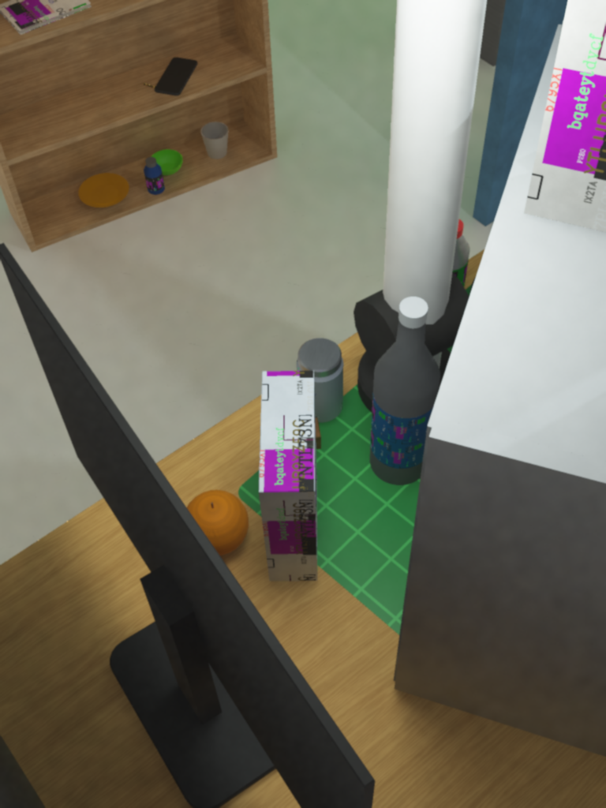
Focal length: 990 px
What's the camera's distance to the box at column 289, row 475? Use a full sentence.
Answer:
The distance from the camera to the box at column 289, row 475 is 103.5 centimetres.
is point column 252, row 697 behind the bottle at column 403, row 398 depth-wise
Answer:
no
please estimate depth for point column 456, row 624
Use a full sentence.
Answer:
The camera depth at point column 456, row 624 is 92.9 centimetres.
